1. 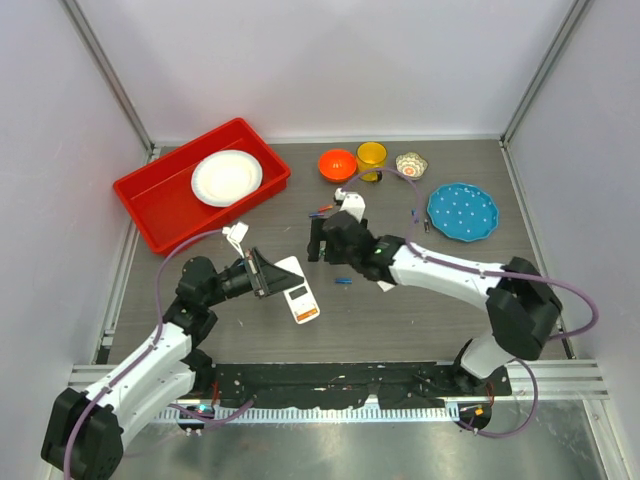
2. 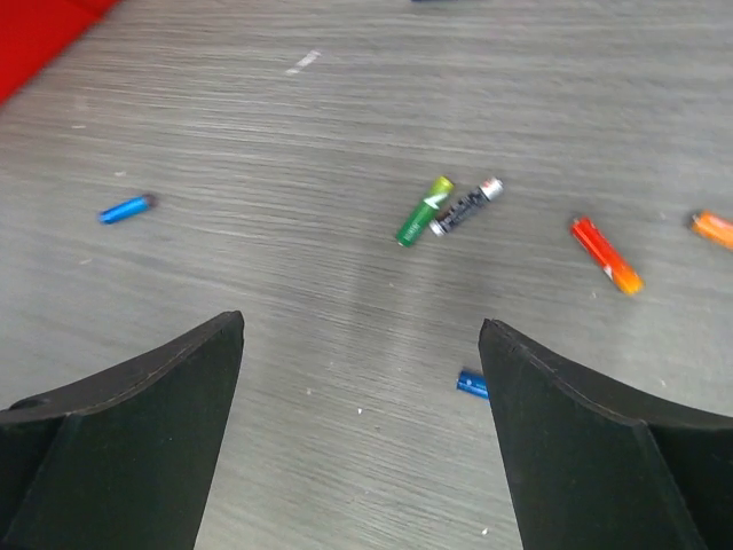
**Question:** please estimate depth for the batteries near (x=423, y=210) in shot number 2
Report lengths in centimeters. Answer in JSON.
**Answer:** {"answer_cm": 24.4}

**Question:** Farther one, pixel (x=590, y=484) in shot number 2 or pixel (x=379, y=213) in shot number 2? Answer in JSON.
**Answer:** {"answer": "pixel (x=379, y=213) in shot number 2"}

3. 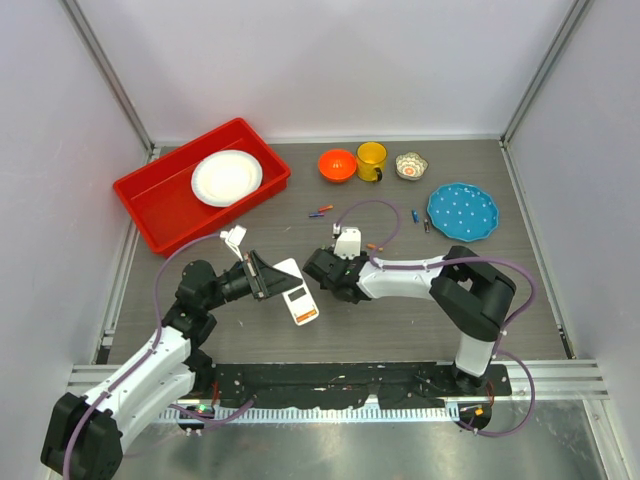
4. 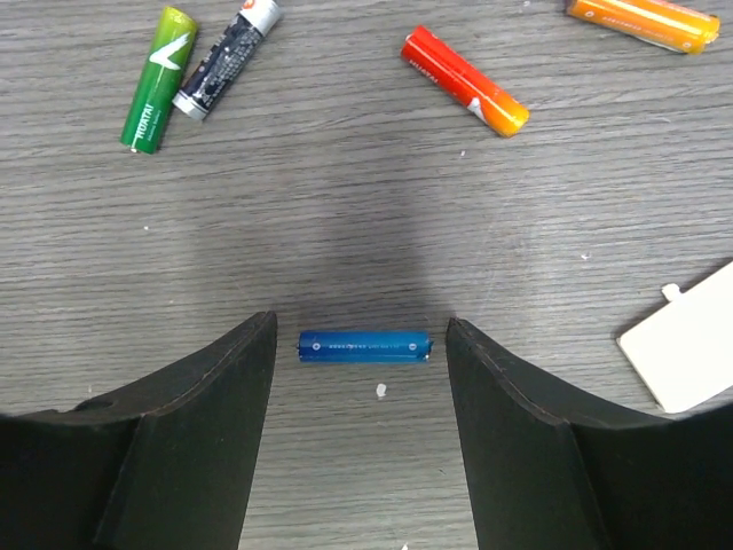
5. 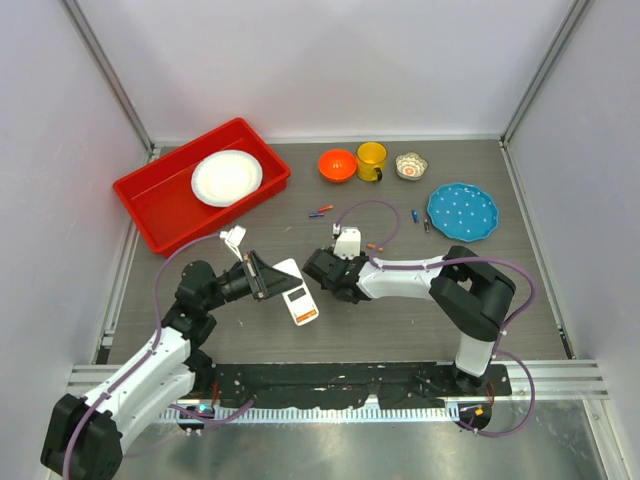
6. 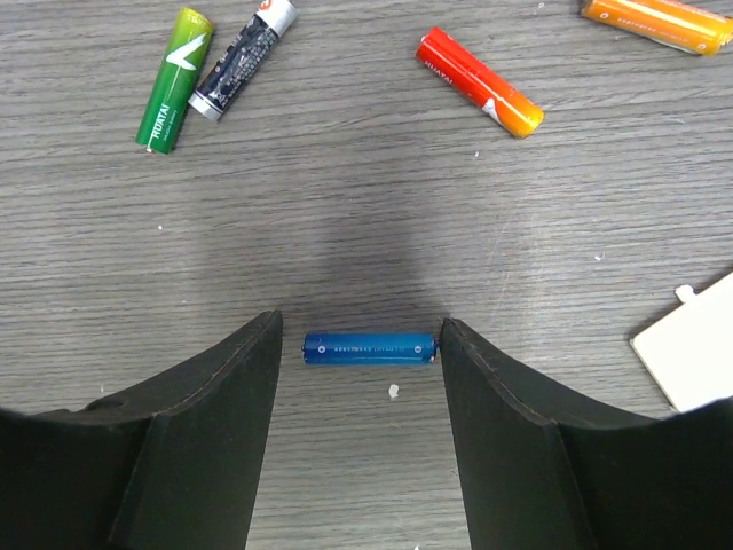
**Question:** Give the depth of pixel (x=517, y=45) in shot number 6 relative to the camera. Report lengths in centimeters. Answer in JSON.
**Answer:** {"answer_cm": 13.9}

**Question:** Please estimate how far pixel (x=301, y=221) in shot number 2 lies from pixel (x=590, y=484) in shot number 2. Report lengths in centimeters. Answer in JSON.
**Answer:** {"answer_cm": 22.7}

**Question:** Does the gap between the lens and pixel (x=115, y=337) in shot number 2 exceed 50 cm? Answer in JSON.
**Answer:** {"answer": false}

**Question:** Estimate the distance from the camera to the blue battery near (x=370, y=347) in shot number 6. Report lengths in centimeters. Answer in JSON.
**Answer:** {"answer_cm": 14.3}

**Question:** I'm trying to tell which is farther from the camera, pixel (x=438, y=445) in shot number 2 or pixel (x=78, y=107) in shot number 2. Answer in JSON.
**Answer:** {"answer": "pixel (x=78, y=107) in shot number 2"}

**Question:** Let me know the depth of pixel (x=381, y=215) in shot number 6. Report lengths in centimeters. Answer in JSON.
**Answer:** {"answer_cm": 14.6}

